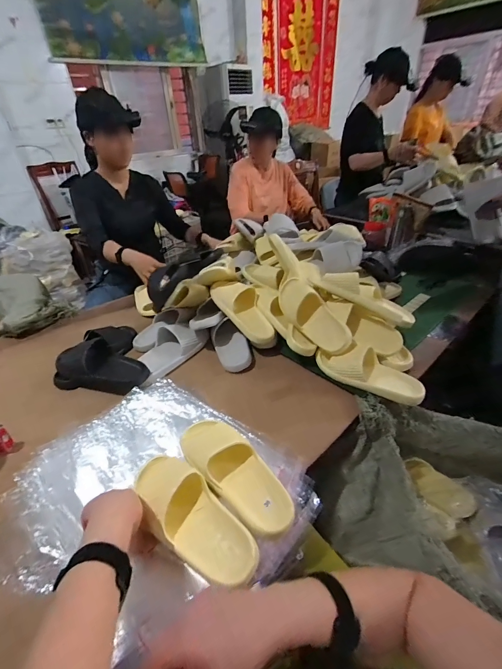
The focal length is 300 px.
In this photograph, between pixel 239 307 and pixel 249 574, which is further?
pixel 239 307

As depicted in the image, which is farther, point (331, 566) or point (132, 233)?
point (132, 233)

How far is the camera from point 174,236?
164.7cm

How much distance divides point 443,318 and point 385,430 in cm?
71.9

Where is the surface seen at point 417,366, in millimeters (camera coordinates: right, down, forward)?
(586, 111, 1069)

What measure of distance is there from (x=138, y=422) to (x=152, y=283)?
1.399ft

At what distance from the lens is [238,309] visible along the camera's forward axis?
887mm

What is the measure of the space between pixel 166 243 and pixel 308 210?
0.935m

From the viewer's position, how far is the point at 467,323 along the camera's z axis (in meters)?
1.168

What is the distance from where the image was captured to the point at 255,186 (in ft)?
6.072

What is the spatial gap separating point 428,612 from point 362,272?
101.2 cm

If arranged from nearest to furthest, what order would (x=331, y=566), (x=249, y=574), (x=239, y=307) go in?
(x=249, y=574)
(x=331, y=566)
(x=239, y=307)

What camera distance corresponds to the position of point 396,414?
29.65 inches

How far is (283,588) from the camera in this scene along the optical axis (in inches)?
13.57

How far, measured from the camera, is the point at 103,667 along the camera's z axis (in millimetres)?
271

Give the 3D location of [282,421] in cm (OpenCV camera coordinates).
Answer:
(7.6, 21.1, 73.9)

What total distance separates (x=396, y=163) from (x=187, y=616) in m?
2.596

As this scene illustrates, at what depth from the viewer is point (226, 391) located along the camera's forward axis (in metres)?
0.793

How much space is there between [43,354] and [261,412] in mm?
743

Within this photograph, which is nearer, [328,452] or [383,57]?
[328,452]

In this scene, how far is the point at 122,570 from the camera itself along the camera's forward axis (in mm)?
342

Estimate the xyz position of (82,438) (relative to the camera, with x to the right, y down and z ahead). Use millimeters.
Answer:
(-338, 209, 610)

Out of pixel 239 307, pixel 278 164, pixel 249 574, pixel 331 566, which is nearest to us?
pixel 249 574
